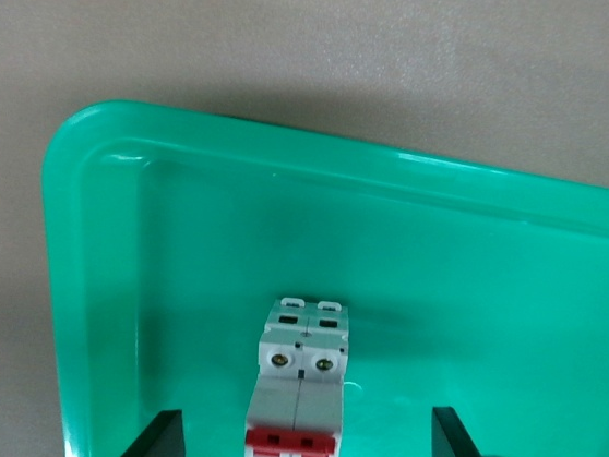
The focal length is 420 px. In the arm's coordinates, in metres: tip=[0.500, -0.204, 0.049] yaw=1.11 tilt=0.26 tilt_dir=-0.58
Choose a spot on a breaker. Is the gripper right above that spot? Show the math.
Breaker: pixel (295, 412)
Going straight down, the gripper lands at: (307, 416)
Offset right in the picture: about -0.004 m
Offset up in the picture: about 0.007 m
Picture right, in the arm's axes = (cos(yaw), sin(yaw)) = (cos(1.11), sin(1.11)) = (0.445, 0.896)
Picture up, in the arm's axes = (-sin(yaw), cos(yaw)) = (-0.896, 0.445)
Move = offset right * picture right + offset up * picture up = -0.004 * (0.445, 0.896) + 0.007 * (-0.896, 0.445) = (-0.008, 0.000) m
Target = tip + move = (0.500, -0.204) + (-0.008, 0.000) = (0.492, -0.204) m
Length of the move = sqrt((-0.008)^2 + 0.000^2) = 0.008 m
Lined up (within 0.02 m)? 0.008 < 0.02, so yes
